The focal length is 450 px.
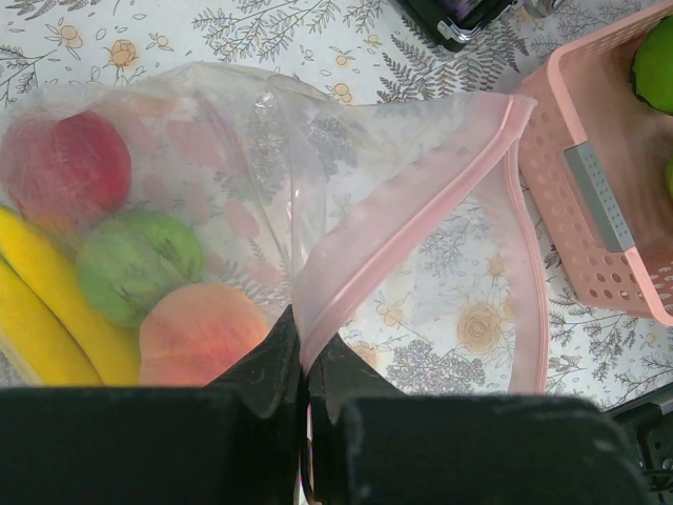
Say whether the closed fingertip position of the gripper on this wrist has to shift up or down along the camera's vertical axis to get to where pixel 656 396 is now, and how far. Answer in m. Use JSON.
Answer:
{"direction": "down", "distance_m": 0.109}

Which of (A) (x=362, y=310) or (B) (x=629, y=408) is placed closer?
(A) (x=362, y=310)

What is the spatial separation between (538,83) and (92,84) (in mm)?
316

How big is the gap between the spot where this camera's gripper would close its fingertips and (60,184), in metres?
0.19

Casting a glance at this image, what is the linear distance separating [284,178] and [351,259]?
9.25 inches

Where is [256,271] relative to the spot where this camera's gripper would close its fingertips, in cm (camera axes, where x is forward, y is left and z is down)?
(16.6, 4.6, -0.7)

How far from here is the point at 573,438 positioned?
0.107ft

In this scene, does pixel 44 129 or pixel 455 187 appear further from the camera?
pixel 44 129

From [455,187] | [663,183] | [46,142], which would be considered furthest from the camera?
[663,183]

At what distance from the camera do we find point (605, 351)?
408 millimetres

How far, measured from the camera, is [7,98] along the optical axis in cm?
29.8

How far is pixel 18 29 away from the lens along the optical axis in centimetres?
30.3

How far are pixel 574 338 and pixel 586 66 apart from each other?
0.24m

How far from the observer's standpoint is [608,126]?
16.51 inches

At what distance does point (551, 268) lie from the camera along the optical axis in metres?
0.40

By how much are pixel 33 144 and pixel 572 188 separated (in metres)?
0.36

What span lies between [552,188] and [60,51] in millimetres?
382

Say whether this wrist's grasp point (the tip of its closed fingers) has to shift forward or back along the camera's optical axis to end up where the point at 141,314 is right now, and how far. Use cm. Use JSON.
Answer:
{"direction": "forward", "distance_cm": 11.1}

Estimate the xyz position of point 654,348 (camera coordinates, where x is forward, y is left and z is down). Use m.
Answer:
(0.422, -0.289, 0.088)

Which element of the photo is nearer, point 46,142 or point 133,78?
point 46,142

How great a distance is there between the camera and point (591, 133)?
0.41 metres

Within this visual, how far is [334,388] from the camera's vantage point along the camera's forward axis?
8.0cm

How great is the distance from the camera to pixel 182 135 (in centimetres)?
31.9

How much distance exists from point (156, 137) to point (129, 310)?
0.13m

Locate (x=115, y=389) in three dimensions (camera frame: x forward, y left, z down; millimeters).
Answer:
(33, 17, 10)

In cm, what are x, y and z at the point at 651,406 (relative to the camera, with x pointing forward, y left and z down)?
(41.3, -28.0, 13.7)

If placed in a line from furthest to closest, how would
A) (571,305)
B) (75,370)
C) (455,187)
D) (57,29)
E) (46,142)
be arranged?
1. (571,305)
2. (57,29)
3. (75,370)
4. (46,142)
5. (455,187)
